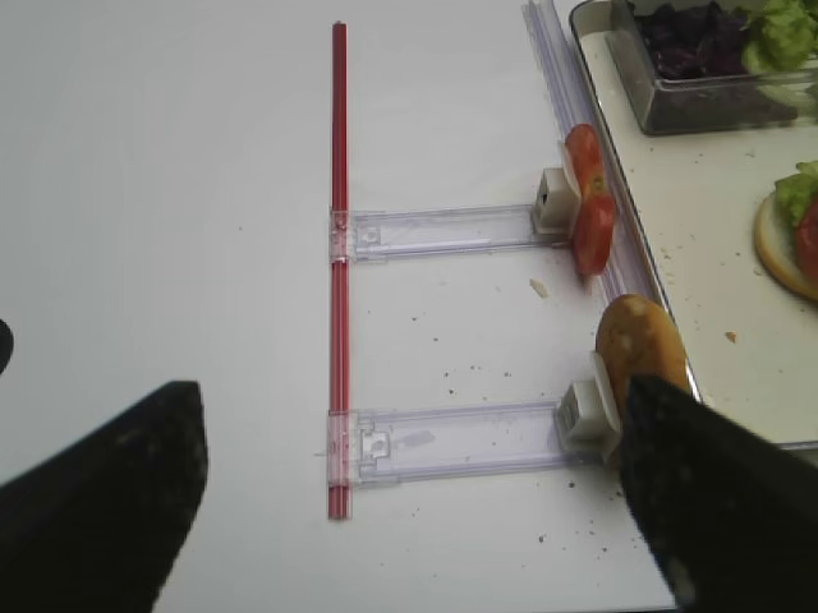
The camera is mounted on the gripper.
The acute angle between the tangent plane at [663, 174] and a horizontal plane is 1°.
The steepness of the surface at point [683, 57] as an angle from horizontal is 4°.
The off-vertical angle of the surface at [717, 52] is 69°.
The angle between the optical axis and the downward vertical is 31°.
